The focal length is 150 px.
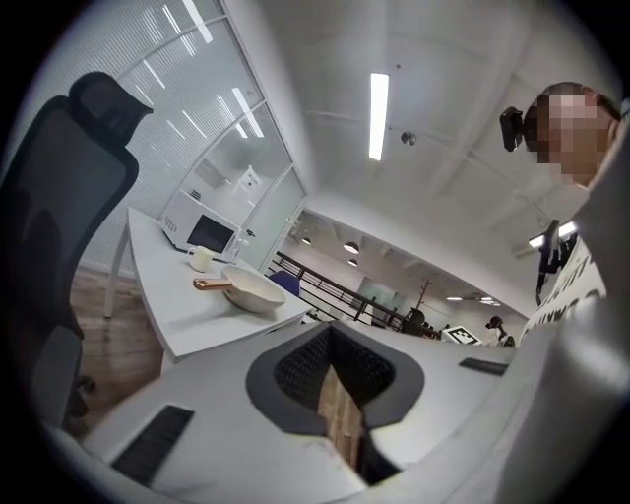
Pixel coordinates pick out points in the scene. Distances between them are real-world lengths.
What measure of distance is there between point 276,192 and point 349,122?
5.446 feet

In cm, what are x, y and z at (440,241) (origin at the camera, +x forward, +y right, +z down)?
(247.5, 229.8, -11.6)

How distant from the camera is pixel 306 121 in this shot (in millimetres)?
2005

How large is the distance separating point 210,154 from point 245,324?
5.536 ft

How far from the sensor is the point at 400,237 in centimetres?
266.4

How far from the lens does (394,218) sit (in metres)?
2.789

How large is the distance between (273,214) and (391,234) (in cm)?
223.4

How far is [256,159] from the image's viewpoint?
168.7 centimetres

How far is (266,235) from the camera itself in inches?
101.81

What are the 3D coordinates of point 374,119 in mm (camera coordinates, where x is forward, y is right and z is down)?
(1411, 617, -1558)

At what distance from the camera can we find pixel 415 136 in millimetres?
1324

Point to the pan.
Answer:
(250, 290)

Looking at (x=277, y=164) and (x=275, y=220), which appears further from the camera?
(x=275, y=220)

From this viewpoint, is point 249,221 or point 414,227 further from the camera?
point 414,227

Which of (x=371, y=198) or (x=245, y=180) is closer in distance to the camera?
(x=245, y=180)

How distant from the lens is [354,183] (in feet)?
10.343

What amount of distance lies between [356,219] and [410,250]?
1.218 m

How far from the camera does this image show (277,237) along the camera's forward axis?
2896 mm
